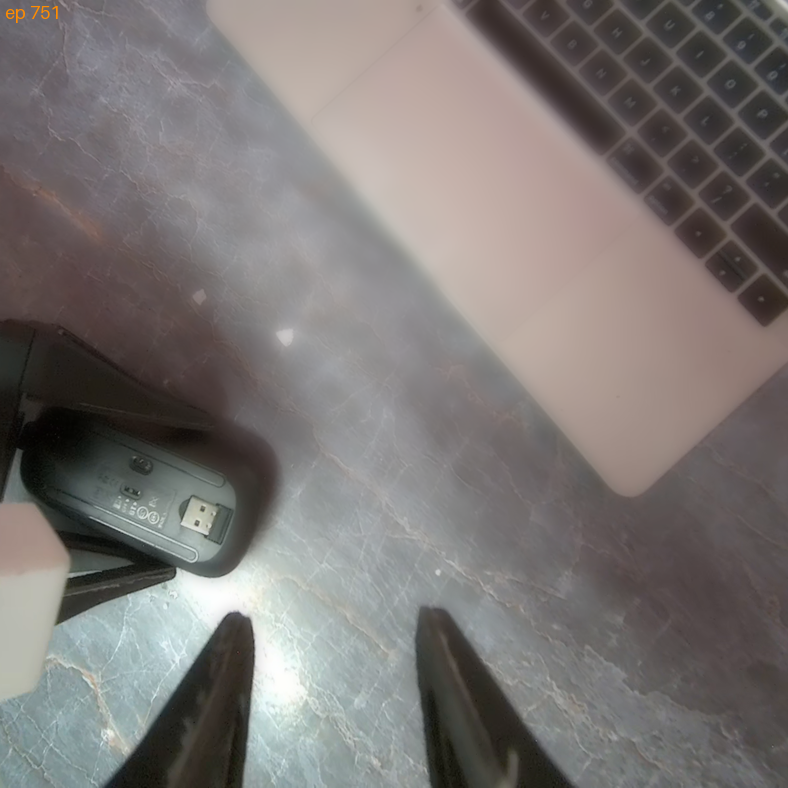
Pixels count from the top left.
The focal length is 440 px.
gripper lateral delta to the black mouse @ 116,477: Left: 94 millimetres
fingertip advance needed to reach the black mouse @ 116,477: 92 millimetres
